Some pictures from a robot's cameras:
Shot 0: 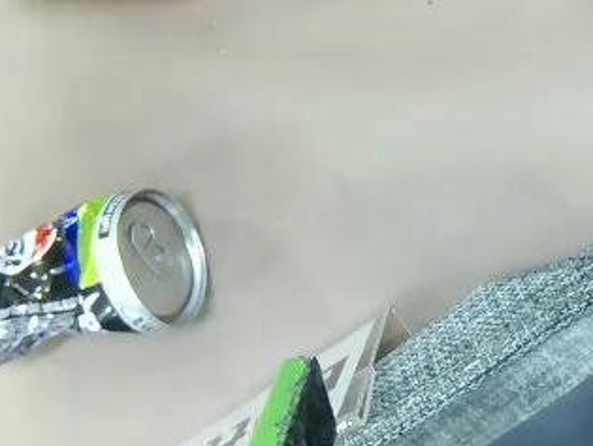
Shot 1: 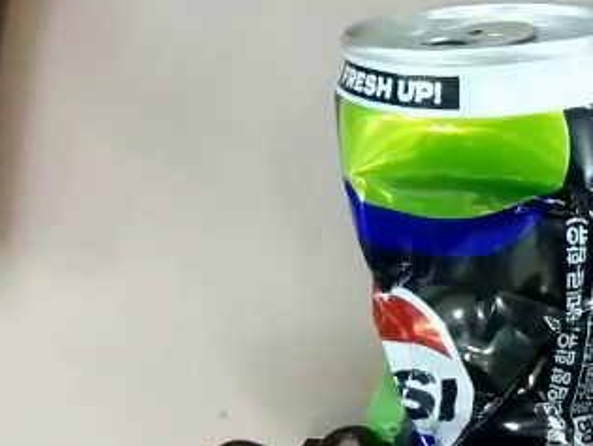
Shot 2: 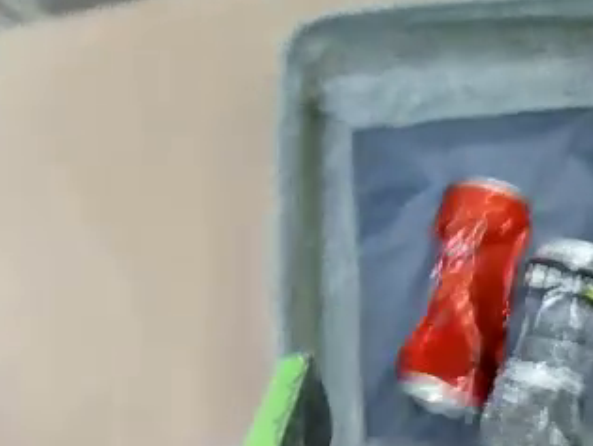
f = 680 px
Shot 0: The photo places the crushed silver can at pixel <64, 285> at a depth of 24.5cm.
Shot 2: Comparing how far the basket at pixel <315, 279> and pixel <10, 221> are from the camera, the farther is pixel <10, 221>.
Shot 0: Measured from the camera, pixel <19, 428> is 32.0cm away.
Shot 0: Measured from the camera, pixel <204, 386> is 27.8cm away.
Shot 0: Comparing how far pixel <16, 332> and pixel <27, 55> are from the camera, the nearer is pixel <16, 332>.
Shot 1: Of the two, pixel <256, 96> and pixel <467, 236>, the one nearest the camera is pixel <467, 236>.
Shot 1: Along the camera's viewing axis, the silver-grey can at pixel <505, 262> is 9.7cm out.
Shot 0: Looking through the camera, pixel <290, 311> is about 26.3cm away.
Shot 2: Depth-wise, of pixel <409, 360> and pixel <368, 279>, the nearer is pixel <409, 360>.
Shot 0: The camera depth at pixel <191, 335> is 28.0cm.
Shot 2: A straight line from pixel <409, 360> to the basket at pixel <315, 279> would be 8.4cm long.
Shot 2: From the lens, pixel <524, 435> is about 32.6cm away.
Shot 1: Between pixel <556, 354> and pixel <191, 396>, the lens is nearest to pixel <556, 354>.
